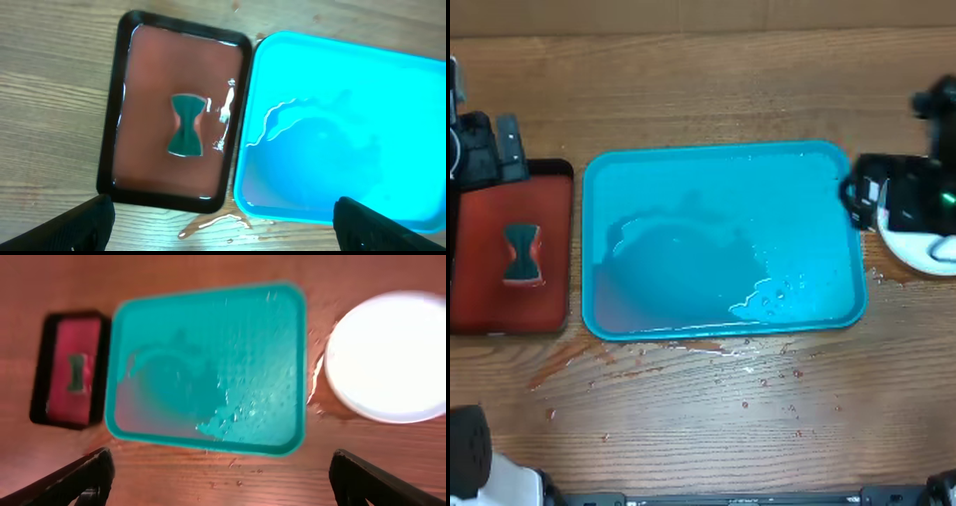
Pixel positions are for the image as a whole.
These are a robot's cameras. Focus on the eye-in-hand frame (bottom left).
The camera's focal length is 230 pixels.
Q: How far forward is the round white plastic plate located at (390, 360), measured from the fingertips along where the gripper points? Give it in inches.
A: 9.9 inches in the pointing direction.
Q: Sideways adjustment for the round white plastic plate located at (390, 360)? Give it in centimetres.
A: 25.5 centimetres right to line up with the round white plastic plate located at (390, 360).
